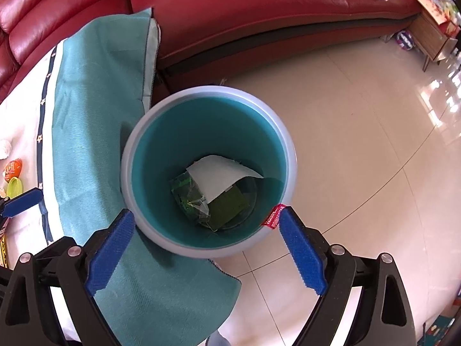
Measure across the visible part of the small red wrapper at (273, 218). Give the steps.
Physical span ≈ 3.2 cm
Endpoints: (267, 227), (284, 204)
Apparent span = √((284 − 267)² + (227 − 204)²) = 29 px
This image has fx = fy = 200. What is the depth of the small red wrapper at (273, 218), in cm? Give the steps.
Depth = focal length × physical span ÷ apparent span = 200 × 3.2 ÷ 29 = 22.1 cm
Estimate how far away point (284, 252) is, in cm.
56.5
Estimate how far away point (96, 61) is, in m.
0.29
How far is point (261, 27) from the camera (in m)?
0.45
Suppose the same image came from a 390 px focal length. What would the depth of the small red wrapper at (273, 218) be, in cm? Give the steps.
Depth = focal length × physical span ÷ apparent span = 390 × 3.2 ÷ 29 = 43.0 cm
